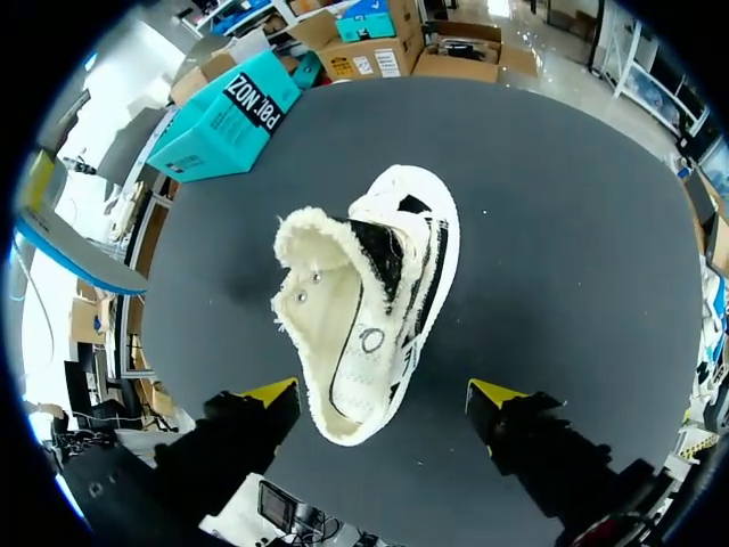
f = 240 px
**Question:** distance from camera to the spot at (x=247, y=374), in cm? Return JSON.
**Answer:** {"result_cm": 26.8}

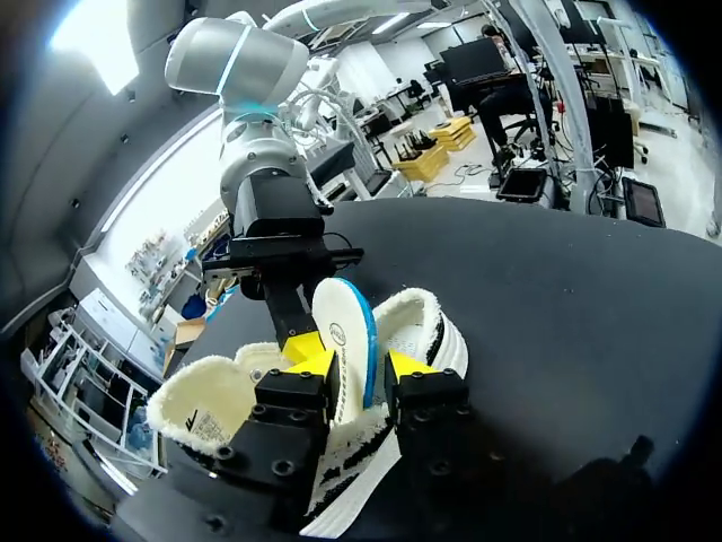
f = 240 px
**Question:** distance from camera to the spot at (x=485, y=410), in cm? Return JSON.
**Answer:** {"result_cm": 11.6}

